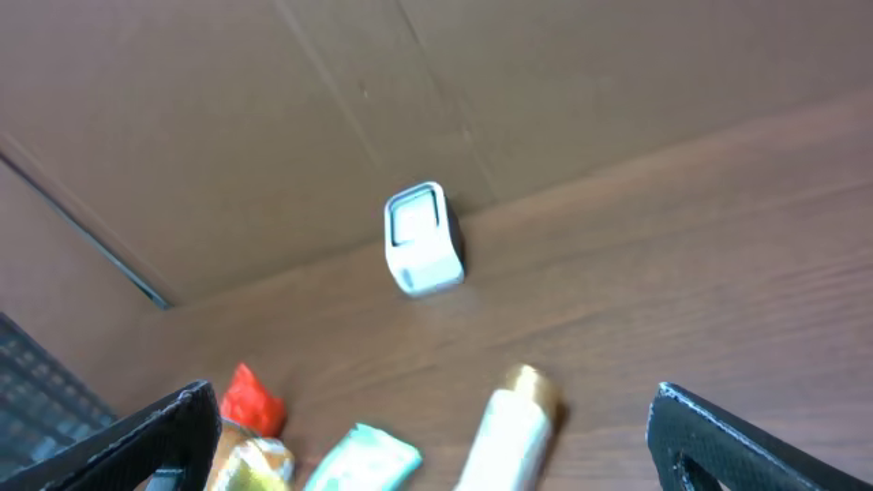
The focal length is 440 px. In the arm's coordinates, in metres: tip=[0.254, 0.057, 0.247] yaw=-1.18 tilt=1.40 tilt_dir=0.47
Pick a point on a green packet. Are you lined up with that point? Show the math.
Green packet: pixel (371, 461)
Where the gripper would land, going straight down: below the picture
Offset right in the picture ≈ -0.179 m
Offset up in the picture ≈ 0.147 m
Picture right, in the arm's axes = (cos(yaw), sin(yaw)) = (cos(-1.18), sin(-1.18)) = (0.381, -0.925)
Picture up, in the arm's axes = (-sin(yaw), cos(yaw)) = (0.925, 0.381)
Move = offset right × picture right + offset up × picture up = -0.179 × (0.381, -0.925) + 0.147 × (0.925, 0.381) = (0.068, 0.222) m
Goal = tip + move = (0.254, 0.057) + (0.068, 0.222) = (0.322, 0.279) m
Distance to move = √(0.068² + 0.222²) = 0.232 m
Lined up (within 0.02 m)? 0.232 ≥ 0.02, so no
